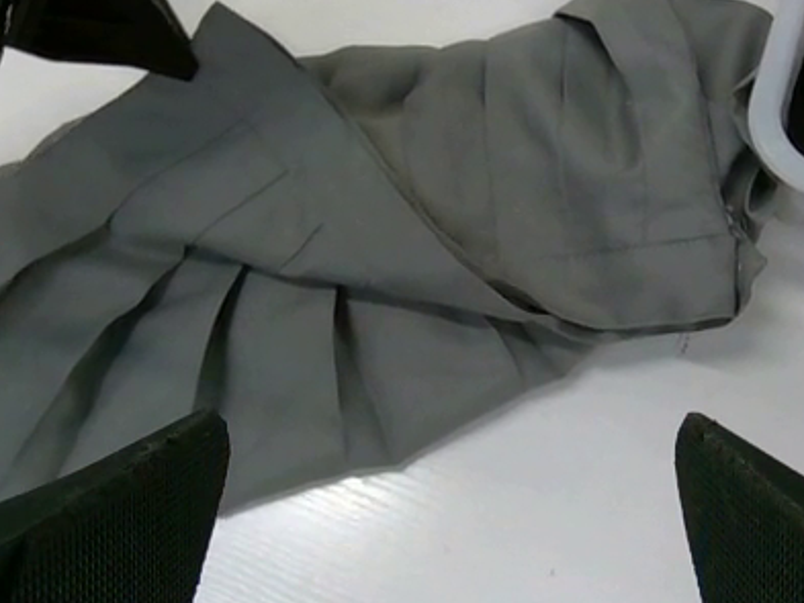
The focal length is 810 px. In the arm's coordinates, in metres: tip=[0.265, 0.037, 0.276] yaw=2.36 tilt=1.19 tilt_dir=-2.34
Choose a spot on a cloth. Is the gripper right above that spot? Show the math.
Cloth: pixel (342, 250)
Going straight down, the gripper lands at: (489, 530)
Error right in the image ≈ -0.072 m
Error up in the image ≈ 0.130 m
Image right, in the arm's axes = (cos(yaw), sin(yaw)) = (cos(2.36), sin(2.36)) = (-0.710, 0.704)
Image up, in the arm's axes = (-sin(yaw), cos(yaw)) = (-0.704, -0.710)
Move = error right · image right + error up · image up = -0.072 · (-0.710, 0.704) + 0.130 · (-0.704, -0.710) = (-0.040, -0.143) m
Goal = tip + move = (0.265, 0.037) + (-0.040, -0.143) = (0.225, -0.106) m
Distance to move = √((-0.040)² + (-0.143)²) = 0.148 m
Lined up (within 0.02 m)? 0.148 ≥ 0.02, so no
